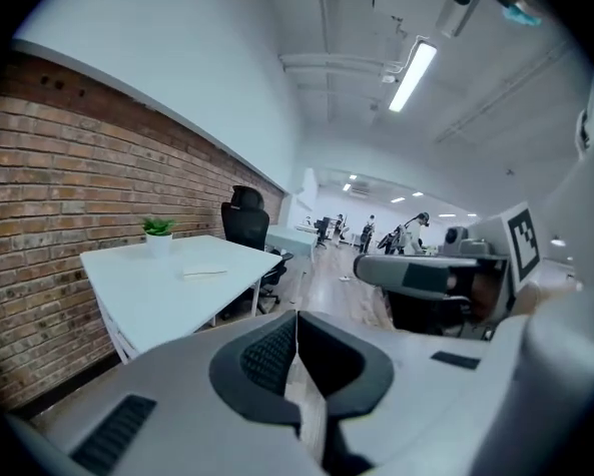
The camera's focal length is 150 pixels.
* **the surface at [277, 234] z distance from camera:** 1806 millimetres
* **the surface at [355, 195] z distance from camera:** 5171 millimetres
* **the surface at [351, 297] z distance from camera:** 2222 millimetres
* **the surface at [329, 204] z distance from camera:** 5413 millimetres
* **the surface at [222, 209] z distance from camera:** 1177 millimetres
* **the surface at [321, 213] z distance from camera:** 5504 millimetres
